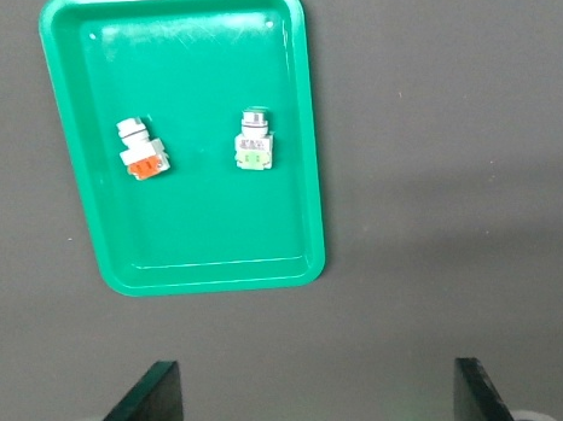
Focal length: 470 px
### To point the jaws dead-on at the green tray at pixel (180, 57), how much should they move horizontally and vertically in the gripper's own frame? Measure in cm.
Left 17.1 centimeters; up 20.0 centimeters

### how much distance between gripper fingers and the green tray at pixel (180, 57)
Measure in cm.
Around 44.2 centimeters

